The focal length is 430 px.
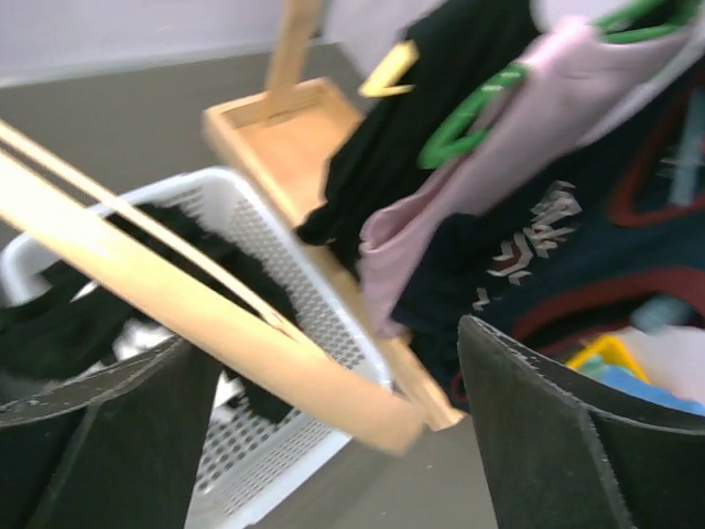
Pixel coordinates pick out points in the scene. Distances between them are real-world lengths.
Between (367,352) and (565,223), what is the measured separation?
25.9cm

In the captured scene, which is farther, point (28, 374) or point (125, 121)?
point (125, 121)

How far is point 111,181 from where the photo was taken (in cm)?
59.1

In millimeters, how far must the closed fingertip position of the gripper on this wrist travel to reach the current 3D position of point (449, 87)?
202

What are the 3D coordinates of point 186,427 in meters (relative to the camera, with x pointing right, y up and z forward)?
(-0.044, -0.042, 0.113)

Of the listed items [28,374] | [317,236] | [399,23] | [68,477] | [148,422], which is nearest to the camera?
[68,477]

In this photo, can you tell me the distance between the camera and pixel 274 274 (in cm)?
54.3

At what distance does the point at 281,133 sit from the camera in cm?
73.0

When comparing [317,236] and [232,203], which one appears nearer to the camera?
[317,236]

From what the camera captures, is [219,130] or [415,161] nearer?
[415,161]

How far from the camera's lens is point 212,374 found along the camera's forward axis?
0.134 m

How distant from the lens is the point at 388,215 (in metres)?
0.382

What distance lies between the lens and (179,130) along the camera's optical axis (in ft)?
2.196

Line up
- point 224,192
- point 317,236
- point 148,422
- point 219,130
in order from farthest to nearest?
point 219,130
point 224,192
point 317,236
point 148,422

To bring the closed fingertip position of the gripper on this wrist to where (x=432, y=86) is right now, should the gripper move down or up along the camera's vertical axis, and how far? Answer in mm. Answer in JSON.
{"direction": "up", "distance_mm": 137}

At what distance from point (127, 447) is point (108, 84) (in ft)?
2.456

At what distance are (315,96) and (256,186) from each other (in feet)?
0.805

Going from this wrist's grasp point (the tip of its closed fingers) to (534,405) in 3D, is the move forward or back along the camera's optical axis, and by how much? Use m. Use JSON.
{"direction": "back", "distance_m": 0.058}

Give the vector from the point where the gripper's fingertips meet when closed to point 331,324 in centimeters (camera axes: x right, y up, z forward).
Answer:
(-2.1, -4.6, 35.8)

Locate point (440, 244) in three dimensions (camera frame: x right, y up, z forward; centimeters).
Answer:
(10.8, 3.0, 53.2)

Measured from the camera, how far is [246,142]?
69.5 cm

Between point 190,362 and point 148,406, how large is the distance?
0.078ft

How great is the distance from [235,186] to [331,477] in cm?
36.9

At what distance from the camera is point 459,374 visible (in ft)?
1.416

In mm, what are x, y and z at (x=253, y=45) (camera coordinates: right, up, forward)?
(-200, 451, 868)

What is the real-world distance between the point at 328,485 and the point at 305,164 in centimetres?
47.8

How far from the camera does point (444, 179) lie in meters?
0.330
